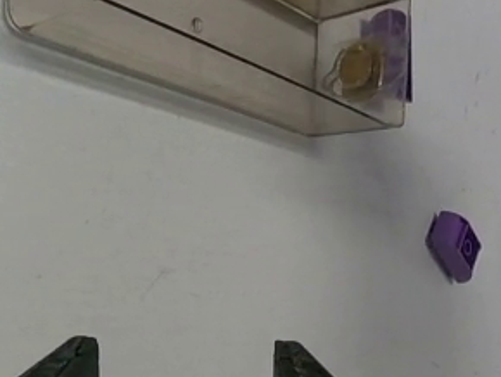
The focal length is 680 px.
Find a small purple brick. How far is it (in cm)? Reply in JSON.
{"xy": [453, 241], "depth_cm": 55.7}
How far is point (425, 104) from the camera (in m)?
0.56
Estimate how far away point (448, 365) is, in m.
0.60
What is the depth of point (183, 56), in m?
0.37
